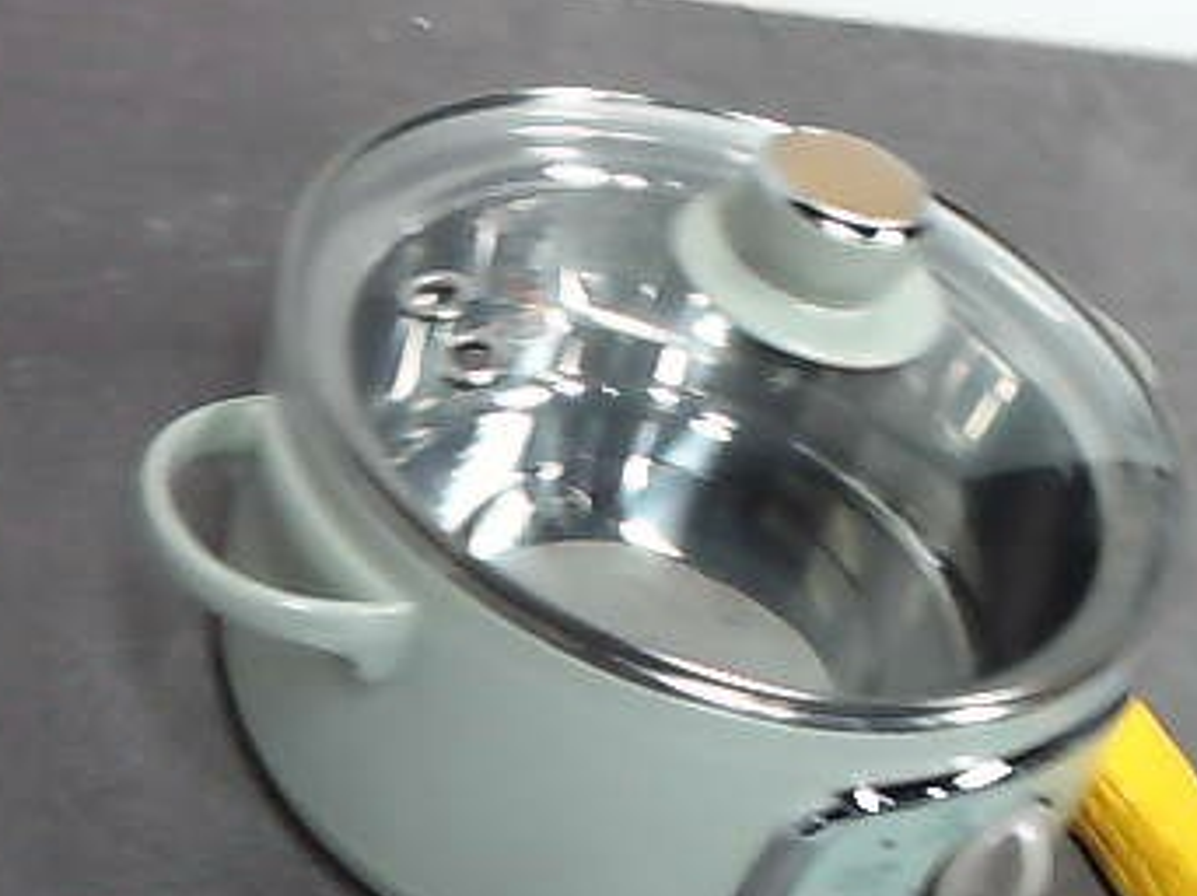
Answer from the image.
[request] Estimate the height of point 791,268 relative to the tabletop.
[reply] 17.6 cm
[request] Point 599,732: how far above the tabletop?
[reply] 11.7 cm
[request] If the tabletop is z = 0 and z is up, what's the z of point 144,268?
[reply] 0.0 cm
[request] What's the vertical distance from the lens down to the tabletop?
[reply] 36.9 cm
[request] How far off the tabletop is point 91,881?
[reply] 0.0 cm
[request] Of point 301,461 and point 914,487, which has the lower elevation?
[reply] point 914,487
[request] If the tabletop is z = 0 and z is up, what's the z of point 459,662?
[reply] 11.6 cm
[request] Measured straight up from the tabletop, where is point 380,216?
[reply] 13.9 cm
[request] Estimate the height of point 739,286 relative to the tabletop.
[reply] 16.6 cm
